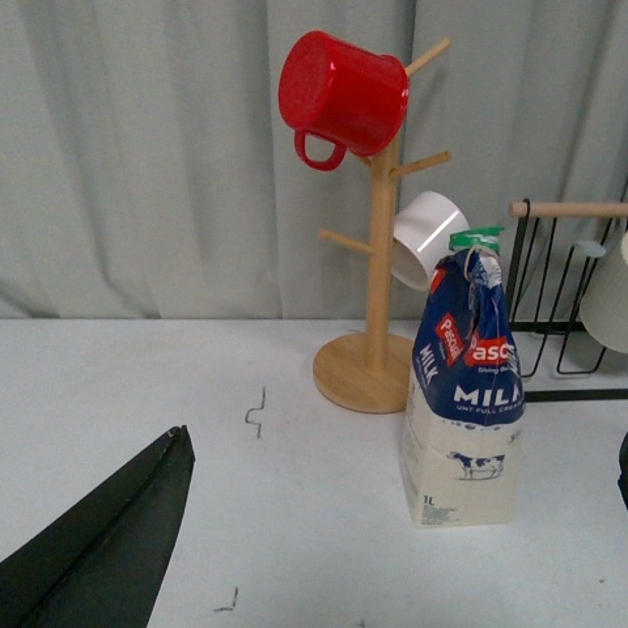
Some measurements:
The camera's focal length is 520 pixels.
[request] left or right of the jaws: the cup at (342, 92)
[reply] left
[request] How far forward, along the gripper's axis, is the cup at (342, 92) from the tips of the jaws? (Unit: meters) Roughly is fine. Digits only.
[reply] 0.29
